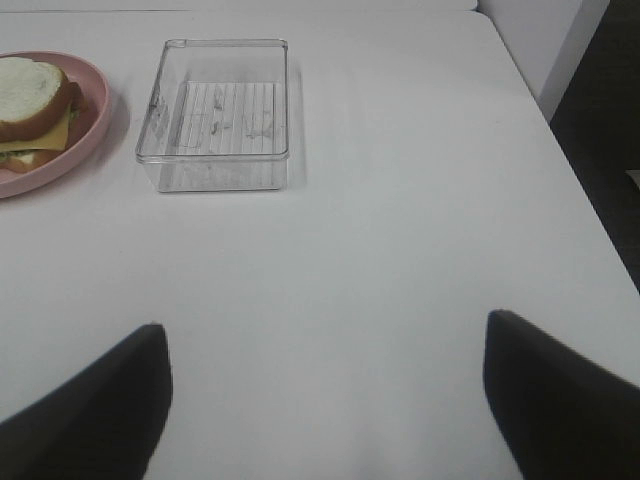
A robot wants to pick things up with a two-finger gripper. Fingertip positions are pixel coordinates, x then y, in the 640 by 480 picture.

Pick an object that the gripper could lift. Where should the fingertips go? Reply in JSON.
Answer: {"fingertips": [[141, 114], [181, 112]]}

